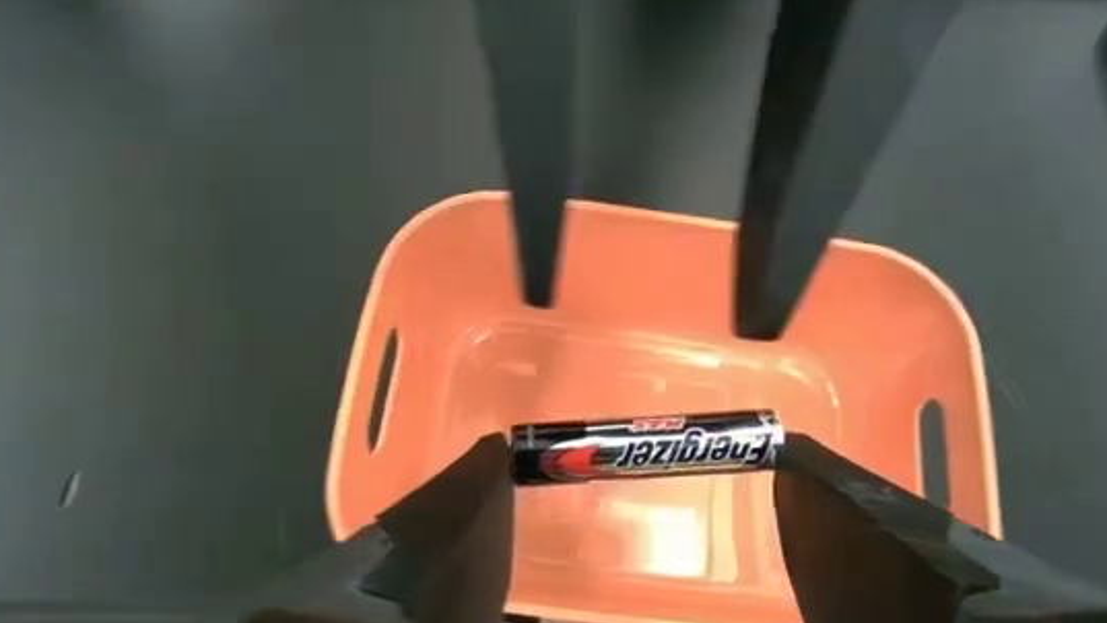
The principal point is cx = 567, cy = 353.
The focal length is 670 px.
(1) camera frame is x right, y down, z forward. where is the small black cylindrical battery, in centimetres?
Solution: (1.1, 1.5, 10.5)
